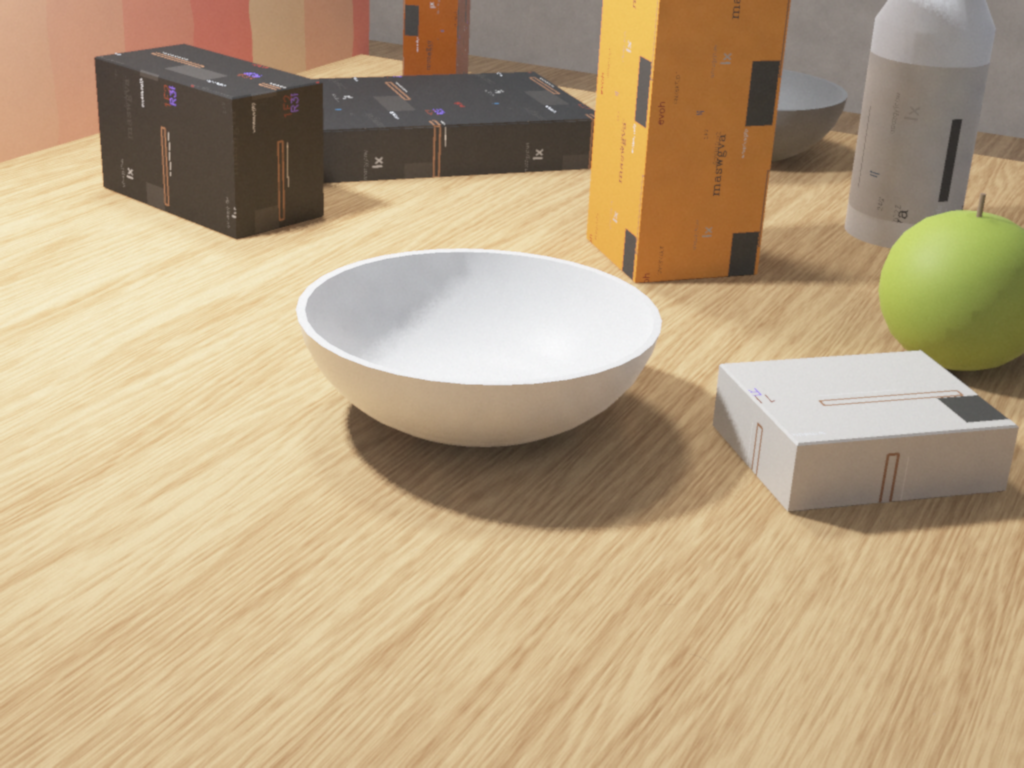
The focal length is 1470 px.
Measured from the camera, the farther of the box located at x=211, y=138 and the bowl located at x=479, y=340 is the box.
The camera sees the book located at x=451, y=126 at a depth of 86.5 cm.
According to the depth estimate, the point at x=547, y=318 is 62.0 cm from the camera.
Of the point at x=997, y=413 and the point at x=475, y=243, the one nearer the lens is the point at x=997, y=413.
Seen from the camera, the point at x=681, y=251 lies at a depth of 72.5 cm.
